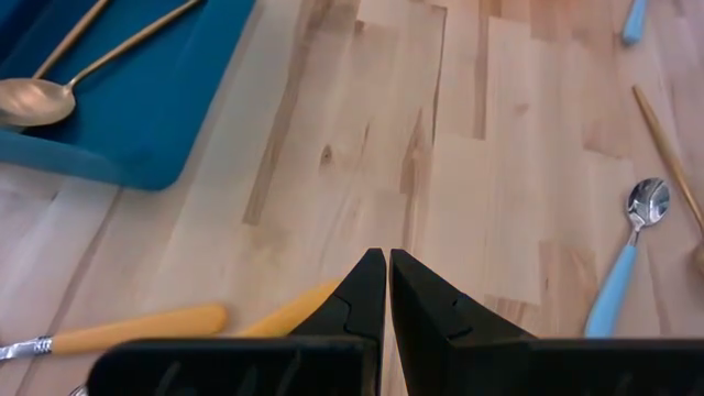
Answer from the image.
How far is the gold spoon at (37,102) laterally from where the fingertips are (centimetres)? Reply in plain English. To be in line with the gold spoon at (37,102), the fingertips should slide 23.8 cm to the left.
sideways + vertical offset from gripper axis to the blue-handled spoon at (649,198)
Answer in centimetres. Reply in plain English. To center the blue-handled spoon at (649,198) on the tool axis, the gripper moves 22.3 cm to the right and 3.8 cm down.
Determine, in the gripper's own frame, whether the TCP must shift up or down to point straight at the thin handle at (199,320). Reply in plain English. For pointing at the thin handle at (199,320), the required vertical shift in the gripper frame is down.
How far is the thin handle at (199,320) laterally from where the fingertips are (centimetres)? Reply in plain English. To be in line with the thin handle at (199,320), the fingertips should slide 10.7 cm to the left.
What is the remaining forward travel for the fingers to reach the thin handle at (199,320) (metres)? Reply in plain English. The axial distance from the jaws to the thin handle at (199,320) is 0.085 m.
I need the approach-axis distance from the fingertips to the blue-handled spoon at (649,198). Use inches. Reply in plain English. Measured along the approach axis, the fingertips are short of the blue-handled spoon at (649,198) by 6.6 in.
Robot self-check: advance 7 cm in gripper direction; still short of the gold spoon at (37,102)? Yes.
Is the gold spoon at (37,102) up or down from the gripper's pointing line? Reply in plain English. For pointing at the gold spoon at (37,102), the required vertical shift in the end effector's frame is up.
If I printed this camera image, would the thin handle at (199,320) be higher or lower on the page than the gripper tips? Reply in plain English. The thin handle at (199,320) is lower in the camera image.
